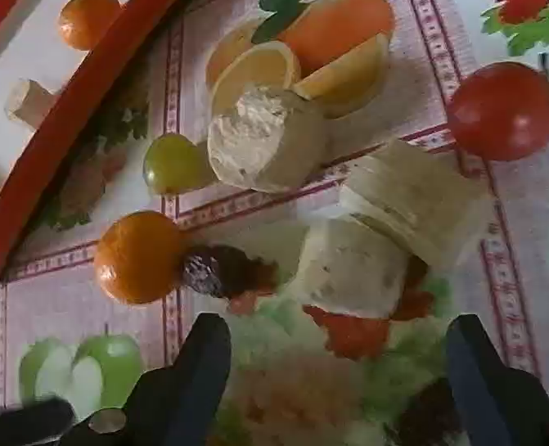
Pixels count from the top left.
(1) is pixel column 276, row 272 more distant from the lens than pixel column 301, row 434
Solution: Yep
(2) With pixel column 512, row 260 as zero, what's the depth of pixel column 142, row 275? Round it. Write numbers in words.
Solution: Four centimetres
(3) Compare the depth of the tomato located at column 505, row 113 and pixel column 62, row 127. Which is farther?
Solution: Pixel column 62, row 127
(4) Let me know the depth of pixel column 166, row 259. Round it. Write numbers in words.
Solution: Seventeen centimetres
